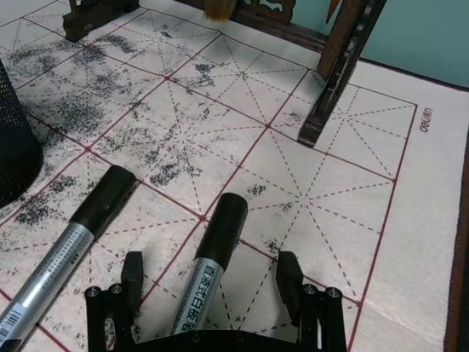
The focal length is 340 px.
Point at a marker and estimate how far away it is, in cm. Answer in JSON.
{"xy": [99, 209], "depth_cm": 19.8}
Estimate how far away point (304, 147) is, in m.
0.258
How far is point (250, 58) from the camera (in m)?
0.335
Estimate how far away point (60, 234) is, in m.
0.190
